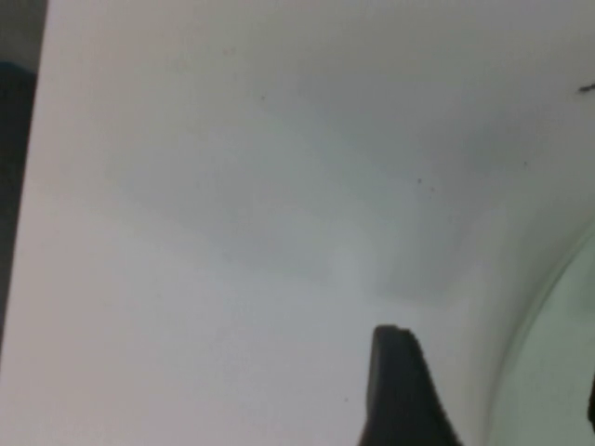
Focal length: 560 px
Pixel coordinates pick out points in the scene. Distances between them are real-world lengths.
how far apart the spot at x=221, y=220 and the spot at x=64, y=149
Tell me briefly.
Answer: Around 0.044 metres, point to point.
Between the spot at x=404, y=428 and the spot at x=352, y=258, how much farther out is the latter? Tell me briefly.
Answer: Depth difference is 0.075 metres.
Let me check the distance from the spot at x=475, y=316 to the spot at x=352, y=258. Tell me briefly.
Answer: About 0.035 metres.
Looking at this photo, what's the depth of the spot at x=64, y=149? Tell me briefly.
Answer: I'd estimate 0.146 metres.
